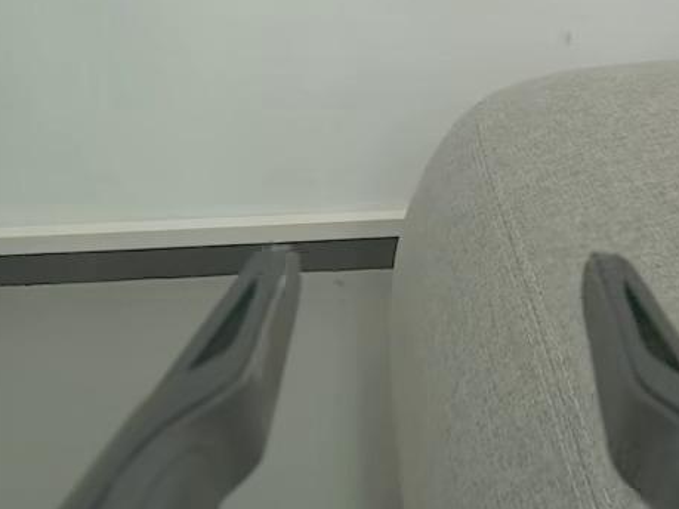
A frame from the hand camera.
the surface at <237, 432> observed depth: 8.7cm
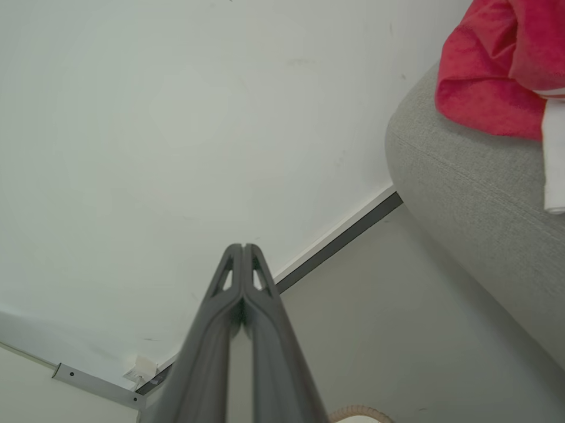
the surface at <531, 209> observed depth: 22.0cm
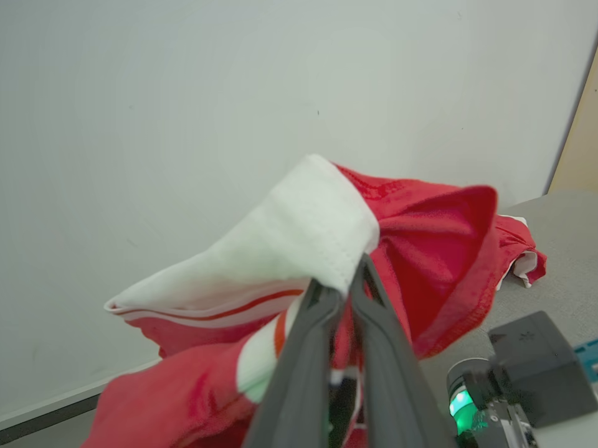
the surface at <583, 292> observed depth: 44.1cm
